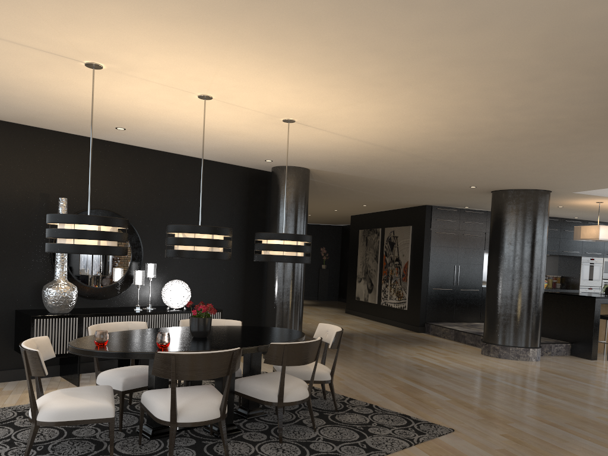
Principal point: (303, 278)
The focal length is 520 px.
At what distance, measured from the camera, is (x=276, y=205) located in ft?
24.1

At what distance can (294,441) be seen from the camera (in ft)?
13.6

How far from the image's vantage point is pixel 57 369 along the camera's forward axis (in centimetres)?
591

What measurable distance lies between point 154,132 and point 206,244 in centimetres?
219

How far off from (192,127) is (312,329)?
6259 millimetres

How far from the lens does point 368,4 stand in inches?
103

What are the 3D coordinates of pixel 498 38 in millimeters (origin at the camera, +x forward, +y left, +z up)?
(2918, -1083, 1336)

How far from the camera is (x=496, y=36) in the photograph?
290 cm

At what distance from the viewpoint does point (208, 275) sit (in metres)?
7.19

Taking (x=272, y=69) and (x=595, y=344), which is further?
(x=595, y=344)

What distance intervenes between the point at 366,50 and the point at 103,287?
4.35 metres

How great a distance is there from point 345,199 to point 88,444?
26.0 feet

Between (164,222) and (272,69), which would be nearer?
(272,69)

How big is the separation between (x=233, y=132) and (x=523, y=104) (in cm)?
280

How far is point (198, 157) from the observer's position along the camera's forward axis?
6.97 m

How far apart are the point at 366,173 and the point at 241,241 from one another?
2.04m

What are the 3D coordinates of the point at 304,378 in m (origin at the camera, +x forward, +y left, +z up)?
(4.86, -0.01, -0.93)

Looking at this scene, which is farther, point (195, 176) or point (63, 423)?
point (195, 176)

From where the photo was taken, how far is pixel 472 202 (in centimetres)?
1030

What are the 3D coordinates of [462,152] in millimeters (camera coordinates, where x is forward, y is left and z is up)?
(5864, -1770, 1409)

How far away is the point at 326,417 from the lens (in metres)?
4.79

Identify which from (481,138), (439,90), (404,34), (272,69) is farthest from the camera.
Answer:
(481,138)

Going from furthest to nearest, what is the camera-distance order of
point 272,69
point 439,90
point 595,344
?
point 595,344 > point 439,90 > point 272,69
